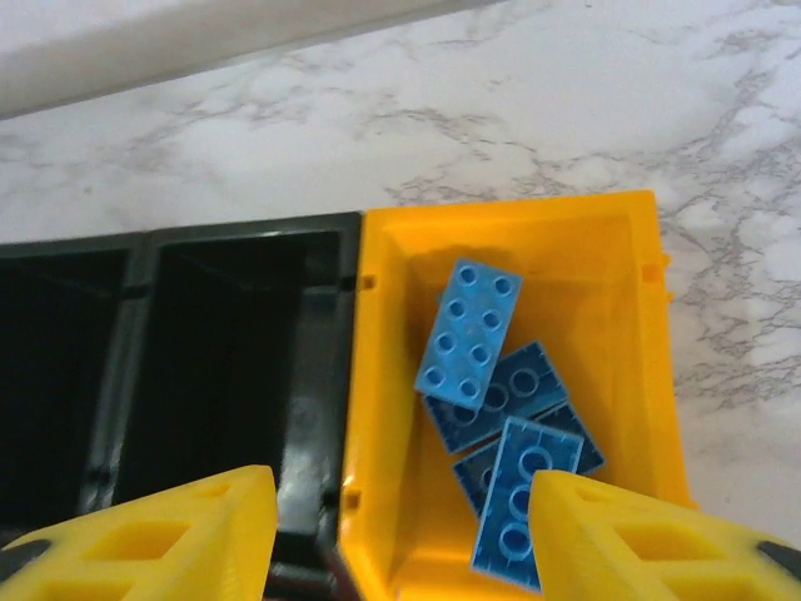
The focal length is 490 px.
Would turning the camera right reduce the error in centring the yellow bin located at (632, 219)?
yes
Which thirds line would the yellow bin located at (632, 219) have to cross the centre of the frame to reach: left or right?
left
